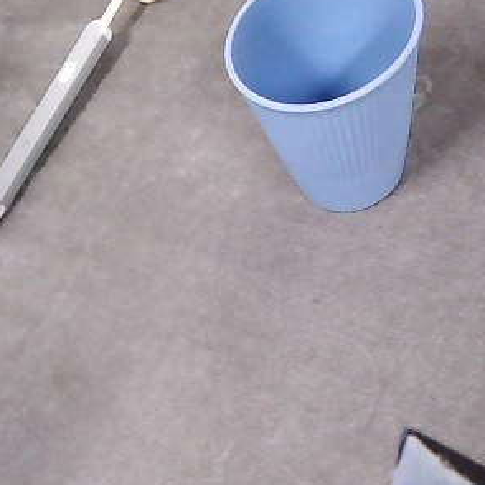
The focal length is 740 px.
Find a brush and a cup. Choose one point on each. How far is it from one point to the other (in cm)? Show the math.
Brush: at (56, 98), depth ~ 49.3 cm
Cup: at (327, 75), depth ~ 38.4 cm
Offset in the image plane ~ 15.3 cm
Depth offset = 49.3 - 38.4 = 10.9 cm
Distance = sqrt(offset in the image plane**2 + depth offset**2) = sqrt(15.3**2 + 10.9**2) = 18.8 cm
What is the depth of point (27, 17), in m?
0.558
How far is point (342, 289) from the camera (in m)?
0.381
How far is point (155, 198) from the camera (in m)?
0.448
